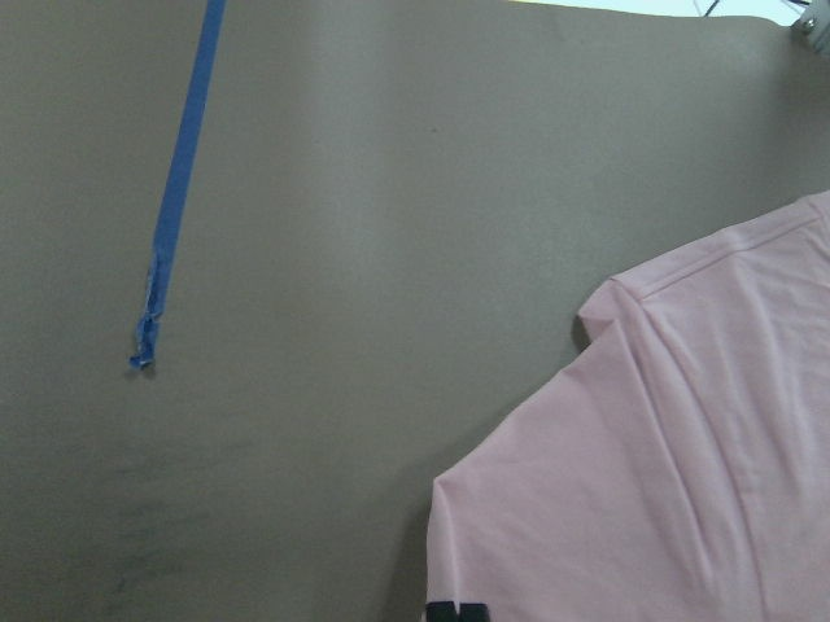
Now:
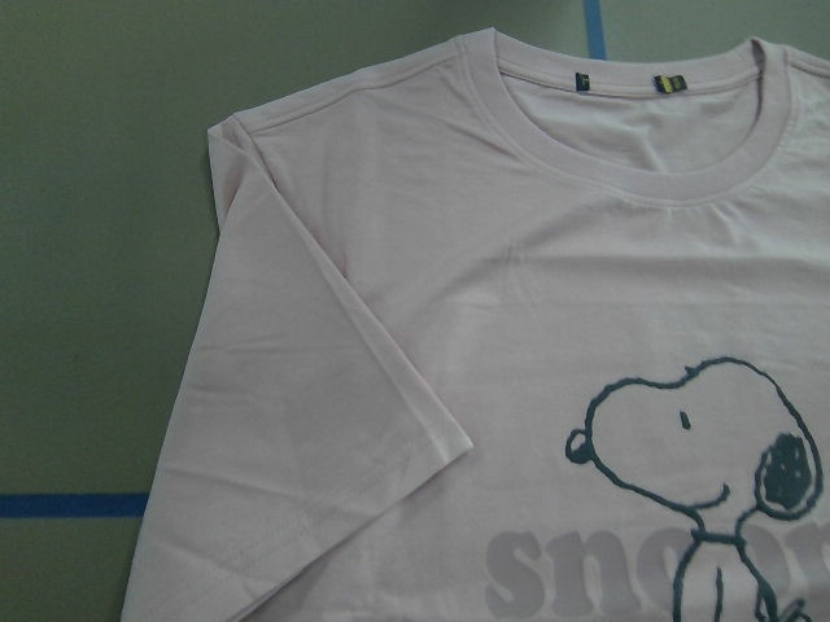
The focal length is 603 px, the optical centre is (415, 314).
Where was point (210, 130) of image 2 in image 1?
[588, 294]
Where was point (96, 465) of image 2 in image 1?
out of view
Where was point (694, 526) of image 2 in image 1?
out of view
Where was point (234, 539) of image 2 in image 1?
out of view
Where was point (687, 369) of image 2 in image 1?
out of view
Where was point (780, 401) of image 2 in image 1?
out of view
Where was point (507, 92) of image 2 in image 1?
out of view
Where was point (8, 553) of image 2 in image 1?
out of view
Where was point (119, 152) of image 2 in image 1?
[494, 318]
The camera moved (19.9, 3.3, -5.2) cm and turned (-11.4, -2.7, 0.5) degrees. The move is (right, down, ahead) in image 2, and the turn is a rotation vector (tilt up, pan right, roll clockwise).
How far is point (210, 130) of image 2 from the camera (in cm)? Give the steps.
Match in image 1: (588, 294)
Lens distortion: small
Corrected for the turn = (588, 294) rotated by (11.4, 2.7, -0.5) degrees = (624, 168)
Shift in x = 624 − 210 = 414 px
Pixels from centre = 624 − 415 = 209 px
Depth = (focal length × move right − pixels from centre × move ahead) ÷ shift = (603 × 19.9 − 209 × (-5.2)) ÷ 414 = (11999.7 − (-1086.8)) ÷ 414 = 13086.5 ÷ 414 = 31.6 cm
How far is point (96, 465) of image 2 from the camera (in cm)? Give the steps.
Match in image 1: out of view, so can't triangulate
Depth by eye ≈ 26.3 cm
